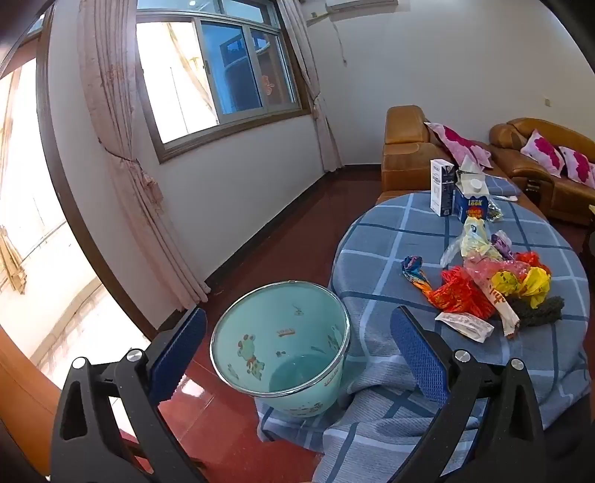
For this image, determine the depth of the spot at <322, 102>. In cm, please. 225 cm
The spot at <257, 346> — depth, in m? 0.44 m
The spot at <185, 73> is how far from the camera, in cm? 103 cm
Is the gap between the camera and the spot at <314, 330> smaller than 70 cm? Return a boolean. true
